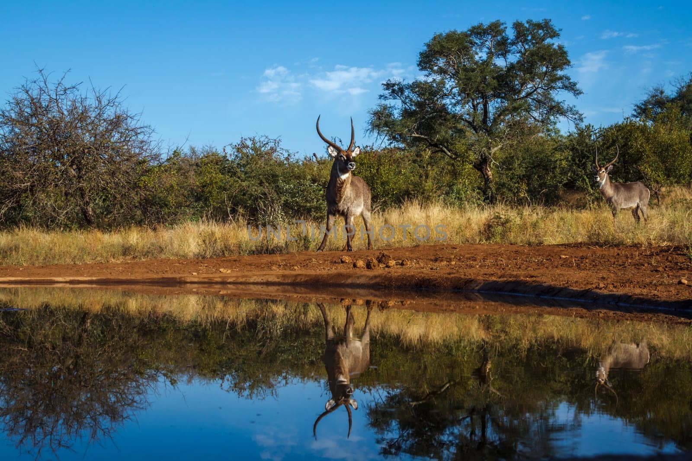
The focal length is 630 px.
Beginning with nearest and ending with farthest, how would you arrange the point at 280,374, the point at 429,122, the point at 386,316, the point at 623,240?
the point at 280,374
the point at 386,316
the point at 623,240
the point at 429,122

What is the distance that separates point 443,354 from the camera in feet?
18.1

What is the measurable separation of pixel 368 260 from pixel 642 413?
9.20 meters

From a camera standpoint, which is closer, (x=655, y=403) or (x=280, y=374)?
(x=655, y=403)

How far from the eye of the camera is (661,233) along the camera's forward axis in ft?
42.4

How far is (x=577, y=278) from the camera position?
32.2ft

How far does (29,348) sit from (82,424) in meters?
2.58

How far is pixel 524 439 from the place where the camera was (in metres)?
3.28

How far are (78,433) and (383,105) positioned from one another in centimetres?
2693

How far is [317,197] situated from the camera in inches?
735

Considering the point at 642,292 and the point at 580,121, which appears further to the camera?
the point at 580,121

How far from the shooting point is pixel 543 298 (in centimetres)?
920

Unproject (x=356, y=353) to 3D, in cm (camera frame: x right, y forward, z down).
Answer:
(9, 566, 111)

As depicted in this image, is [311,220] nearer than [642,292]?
No

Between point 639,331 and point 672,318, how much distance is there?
112 centimetres

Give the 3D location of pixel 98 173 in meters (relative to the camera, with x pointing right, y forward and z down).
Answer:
(-6.97, 17.67, -1.61)

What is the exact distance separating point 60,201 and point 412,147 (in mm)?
16000

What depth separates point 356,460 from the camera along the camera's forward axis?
10.3 feet

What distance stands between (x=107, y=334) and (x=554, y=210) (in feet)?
47.3

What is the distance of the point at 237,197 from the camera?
65.9 ft

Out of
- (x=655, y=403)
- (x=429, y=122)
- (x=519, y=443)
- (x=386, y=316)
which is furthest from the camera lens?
(x=429, y=122)

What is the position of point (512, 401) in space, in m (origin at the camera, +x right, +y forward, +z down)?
(1.05, 3.95, 1.08)

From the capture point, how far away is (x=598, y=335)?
622cm
